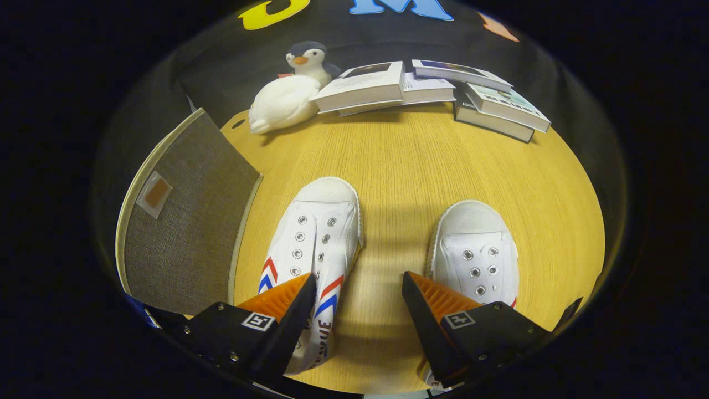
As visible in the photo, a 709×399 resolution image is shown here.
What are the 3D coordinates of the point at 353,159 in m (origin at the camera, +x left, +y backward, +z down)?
(0.009, -0.261, -0.080)

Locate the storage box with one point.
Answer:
(183,221)

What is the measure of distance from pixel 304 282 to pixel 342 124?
31.2 cm

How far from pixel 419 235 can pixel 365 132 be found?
213mm

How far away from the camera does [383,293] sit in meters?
0.165

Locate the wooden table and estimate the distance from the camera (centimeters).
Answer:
[421, 166], 23.3 centimeters

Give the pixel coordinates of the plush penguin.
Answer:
(288, 94)

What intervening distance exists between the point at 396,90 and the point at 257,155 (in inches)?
11.88

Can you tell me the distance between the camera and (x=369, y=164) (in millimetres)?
251

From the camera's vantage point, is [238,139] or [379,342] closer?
[379,342]

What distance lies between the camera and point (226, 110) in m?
0.593

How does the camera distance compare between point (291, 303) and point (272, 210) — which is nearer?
point (291, 303)

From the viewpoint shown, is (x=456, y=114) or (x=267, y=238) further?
(x=456, y=114)

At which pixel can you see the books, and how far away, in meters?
[437, 91], 0.249 meters

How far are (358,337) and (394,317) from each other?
0.047 metres

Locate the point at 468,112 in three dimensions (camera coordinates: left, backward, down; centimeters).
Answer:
(-19.4, -23.8, -19.1)

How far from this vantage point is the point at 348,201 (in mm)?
164

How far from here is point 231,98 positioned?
536 millimetres

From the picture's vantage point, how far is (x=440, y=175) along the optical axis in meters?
0.219

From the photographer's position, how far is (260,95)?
275 millimetres

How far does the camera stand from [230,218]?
209 millimetres
